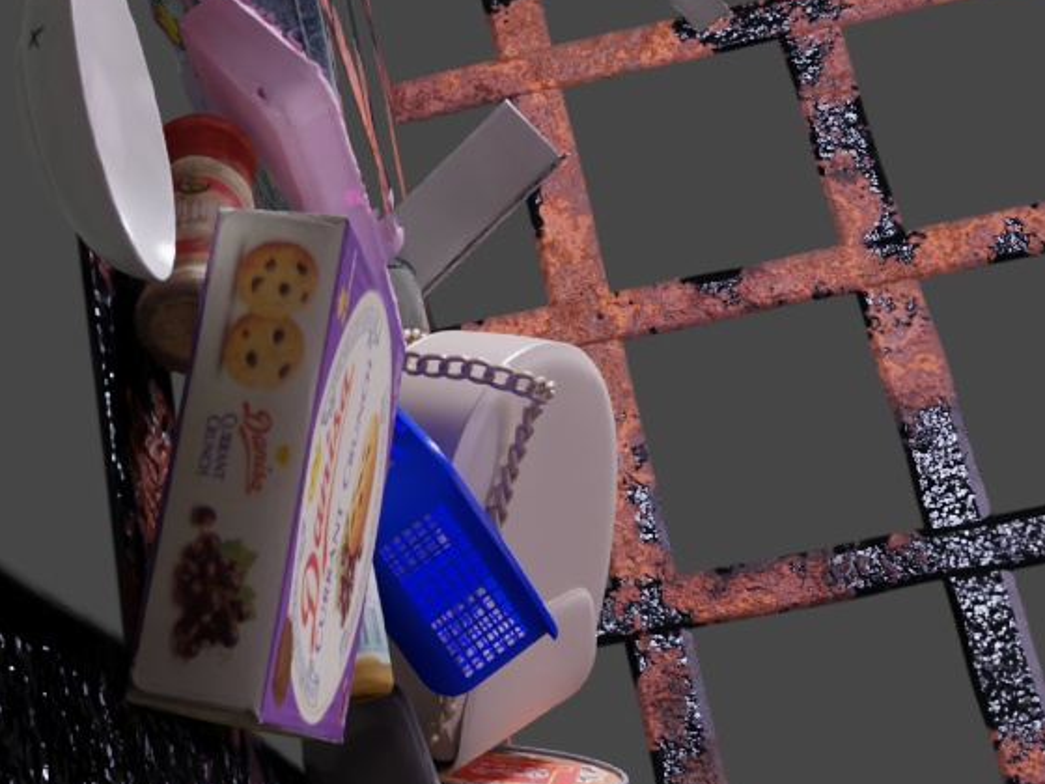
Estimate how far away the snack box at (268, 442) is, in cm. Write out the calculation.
Endpoints: (325, 216), (237, 728)
Real span ≈ 16.3 cm
Span in pixels = √((325 - 237)² + (728 - 216)²) = 520 px
Focal length ≈ 1710 px
Depth = focal length × real span / span in pixels = 1710 × 16.3 / 520 = 53.6 cm
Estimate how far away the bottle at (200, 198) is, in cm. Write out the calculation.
Endpoints: (218, 116), (177, 374)
Real span ≈ 9.2 cm
Span in pixels = √((218 - 177)² + (374 - 116)²) = 261 px
Depth = focal length × real span / span in pixels = 1710 × 9.2 / 261 = 60.3 cm
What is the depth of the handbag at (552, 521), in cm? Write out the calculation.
Endpoints: (474, 330), (468, 762)
Real span ≈ 22.0 cm
Span in pixels = √((474 - 468)² + (762 - 330)²) = 432 px
Depth = focal length × real span / span in pixels = 1710 × 22.0 / 432 = 87.1 cm
